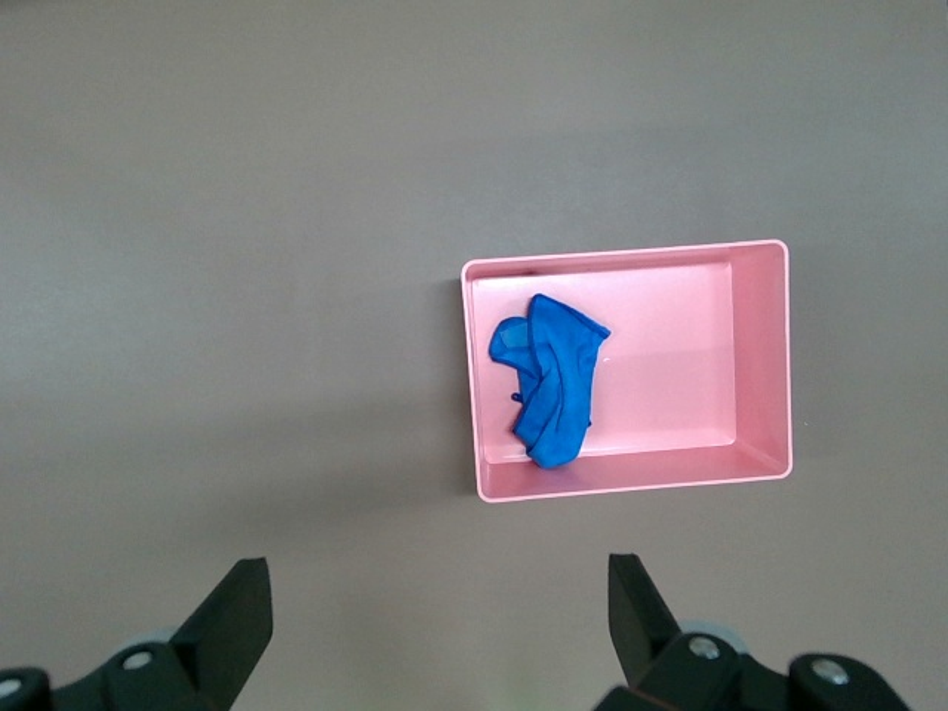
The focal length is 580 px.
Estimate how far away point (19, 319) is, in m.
0.638
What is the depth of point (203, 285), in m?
0.639
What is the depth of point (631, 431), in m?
0.670
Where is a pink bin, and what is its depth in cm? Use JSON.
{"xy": [692, 371], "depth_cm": 66.4}
